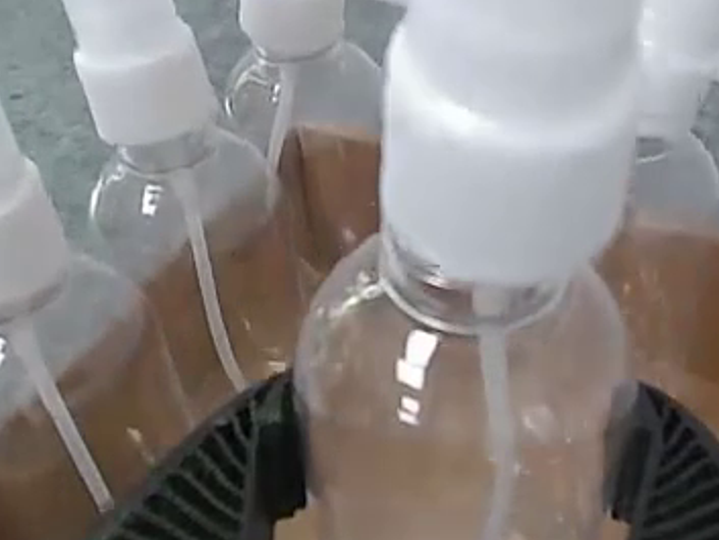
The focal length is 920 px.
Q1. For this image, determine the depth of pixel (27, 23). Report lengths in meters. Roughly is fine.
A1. 0.46 meters.

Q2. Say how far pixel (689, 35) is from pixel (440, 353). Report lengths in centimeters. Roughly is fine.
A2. 10 centimeters.

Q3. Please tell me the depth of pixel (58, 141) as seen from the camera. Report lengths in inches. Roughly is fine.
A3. 15 inches.

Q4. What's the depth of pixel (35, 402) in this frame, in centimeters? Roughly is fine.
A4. 18 centimeters.

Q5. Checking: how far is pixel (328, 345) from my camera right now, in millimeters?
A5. 112 millimeters.

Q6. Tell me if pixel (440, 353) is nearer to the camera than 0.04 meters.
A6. Nope.

